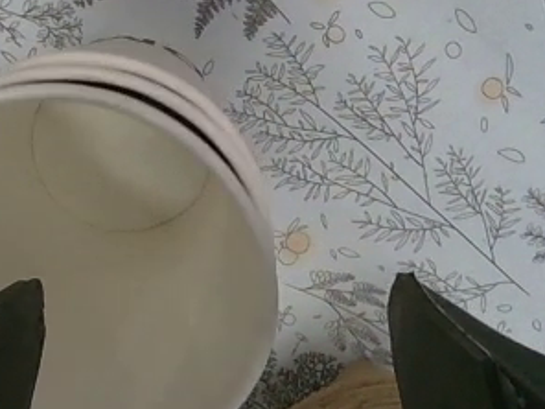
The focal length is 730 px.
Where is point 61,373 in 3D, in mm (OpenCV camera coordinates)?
(-54, 43, 181)

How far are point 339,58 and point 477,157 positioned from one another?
70 mm

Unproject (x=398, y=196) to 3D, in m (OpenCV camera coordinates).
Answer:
(0.051, -0.003, 0.298)

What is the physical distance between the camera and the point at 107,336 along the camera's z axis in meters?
0.201

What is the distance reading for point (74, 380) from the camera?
0.180m

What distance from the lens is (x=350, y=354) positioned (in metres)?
0.325

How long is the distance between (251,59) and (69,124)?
72mm

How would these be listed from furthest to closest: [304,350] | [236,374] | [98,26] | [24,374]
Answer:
[304,350] > [98,26] > [236,374] > [24,374]

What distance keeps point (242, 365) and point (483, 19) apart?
175 mm

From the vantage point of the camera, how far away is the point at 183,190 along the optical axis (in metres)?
0.275

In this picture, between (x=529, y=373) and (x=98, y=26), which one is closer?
(x=529, y=373)

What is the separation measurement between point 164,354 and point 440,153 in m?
0.152

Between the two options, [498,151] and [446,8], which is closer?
[446,8]

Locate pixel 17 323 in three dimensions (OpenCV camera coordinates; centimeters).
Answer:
(-4.7, 2.2, 12.9)

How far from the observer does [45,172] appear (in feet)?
0.869

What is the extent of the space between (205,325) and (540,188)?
171 millimetres

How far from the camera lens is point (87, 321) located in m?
0.207

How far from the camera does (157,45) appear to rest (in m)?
0.267

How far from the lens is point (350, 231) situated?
30.2 cm

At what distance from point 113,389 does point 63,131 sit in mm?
118

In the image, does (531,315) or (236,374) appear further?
(531,315)

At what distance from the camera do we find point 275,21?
268mm

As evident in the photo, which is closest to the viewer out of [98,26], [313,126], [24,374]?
[24,374]
